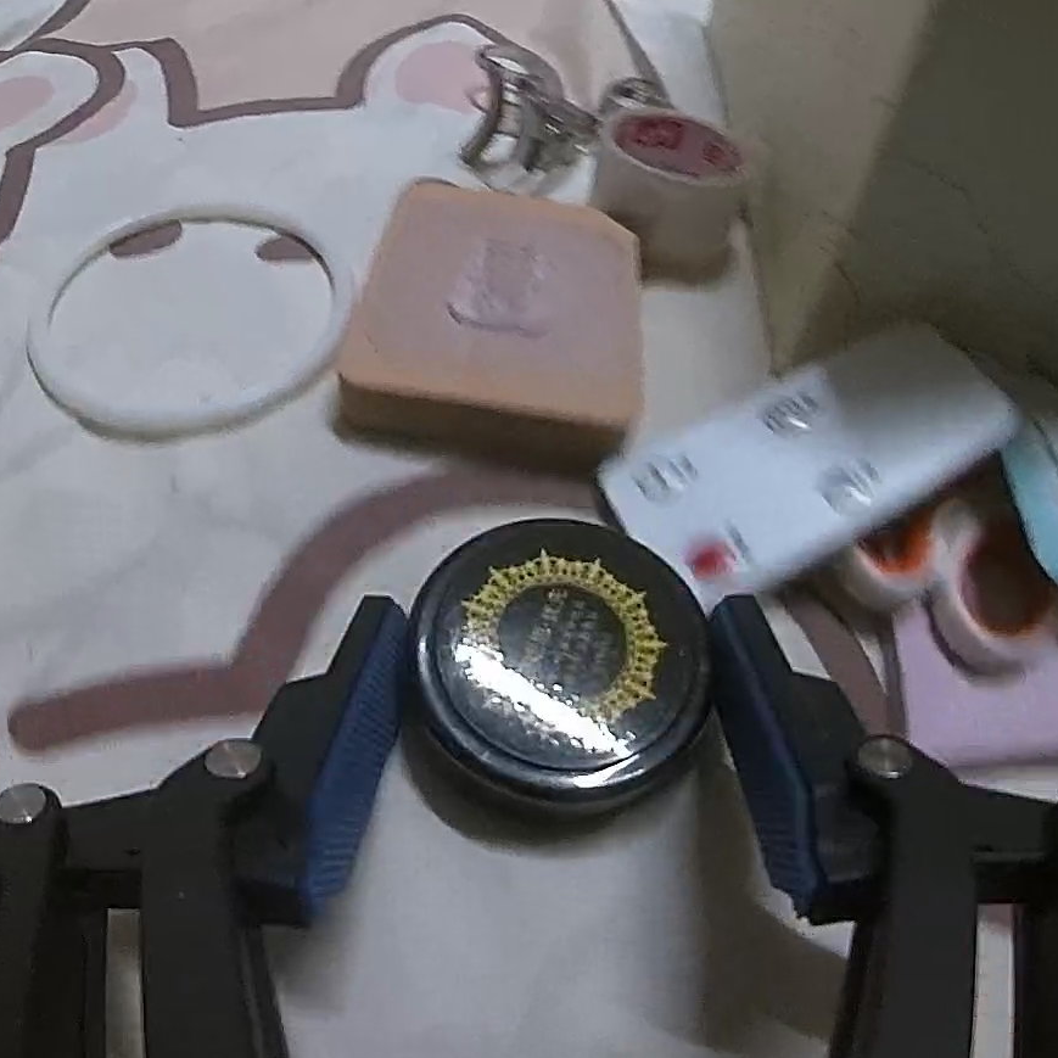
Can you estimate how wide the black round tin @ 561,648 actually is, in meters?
Somewhere near 0.043 meters.
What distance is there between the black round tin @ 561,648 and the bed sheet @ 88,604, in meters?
~0.084 meters
